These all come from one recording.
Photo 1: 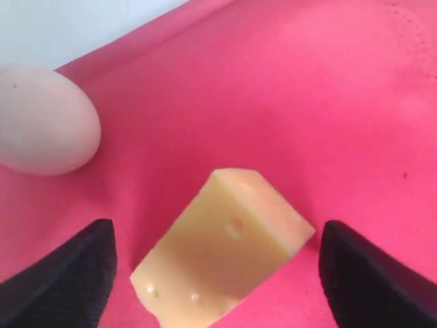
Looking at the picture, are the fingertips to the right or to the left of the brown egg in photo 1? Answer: right
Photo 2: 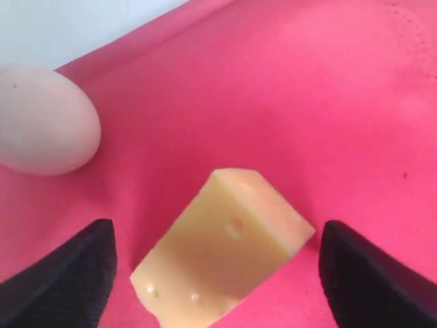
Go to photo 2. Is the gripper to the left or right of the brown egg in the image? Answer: right
